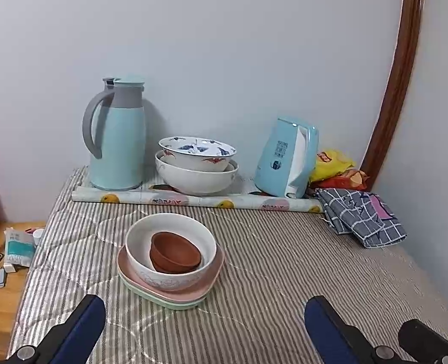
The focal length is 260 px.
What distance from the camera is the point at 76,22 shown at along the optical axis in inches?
18.52

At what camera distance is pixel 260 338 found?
0.999 ft

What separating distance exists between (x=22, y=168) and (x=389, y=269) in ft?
3.256

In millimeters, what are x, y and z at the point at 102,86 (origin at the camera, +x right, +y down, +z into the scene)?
(-288, -245, 564)

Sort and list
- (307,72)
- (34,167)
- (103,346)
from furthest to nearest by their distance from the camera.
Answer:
(307,72) > (34,167) > (103,346)

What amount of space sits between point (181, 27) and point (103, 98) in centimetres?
27.5

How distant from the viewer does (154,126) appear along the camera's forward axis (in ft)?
2.143

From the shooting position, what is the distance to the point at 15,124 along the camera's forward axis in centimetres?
51.3

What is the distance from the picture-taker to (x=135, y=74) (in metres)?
0.580

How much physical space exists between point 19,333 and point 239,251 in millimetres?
385

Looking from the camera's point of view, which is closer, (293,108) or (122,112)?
(122,112)

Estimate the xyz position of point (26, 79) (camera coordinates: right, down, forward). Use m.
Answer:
(-0.476, -0.284, 0.481)

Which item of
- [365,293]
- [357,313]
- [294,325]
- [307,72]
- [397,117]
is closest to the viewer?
[294,325]

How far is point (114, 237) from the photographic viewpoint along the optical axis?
418mm

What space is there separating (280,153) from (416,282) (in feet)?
1.626

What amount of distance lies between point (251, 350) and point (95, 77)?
646 mm

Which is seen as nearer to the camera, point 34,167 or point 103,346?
point 103,346

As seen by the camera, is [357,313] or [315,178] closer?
[357,313]

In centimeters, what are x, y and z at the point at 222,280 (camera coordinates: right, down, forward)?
(0.0, 15.5, 39.4)

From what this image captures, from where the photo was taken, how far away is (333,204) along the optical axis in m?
0.621

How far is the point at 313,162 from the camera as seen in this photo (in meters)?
0.588

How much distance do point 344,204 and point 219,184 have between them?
1.131ft

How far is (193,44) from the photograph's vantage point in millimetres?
589
